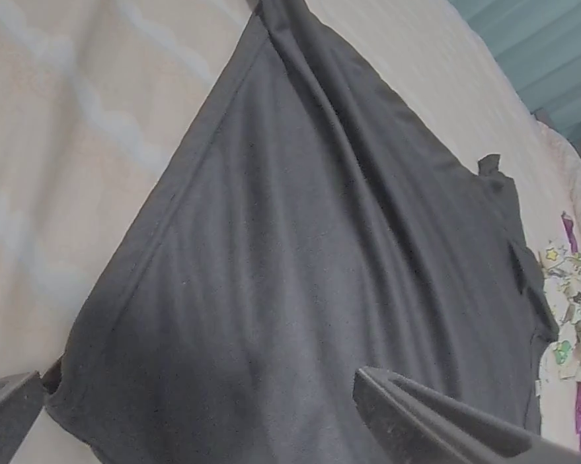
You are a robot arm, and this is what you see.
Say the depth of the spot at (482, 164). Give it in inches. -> 18.9 inches
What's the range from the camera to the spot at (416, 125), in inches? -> 14.3 inches
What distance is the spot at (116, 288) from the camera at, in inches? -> 5.0 inches
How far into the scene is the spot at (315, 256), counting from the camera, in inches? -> 8.2 inches
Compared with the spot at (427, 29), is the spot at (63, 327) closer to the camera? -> yes
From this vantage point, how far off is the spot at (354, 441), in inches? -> 7.4 inches
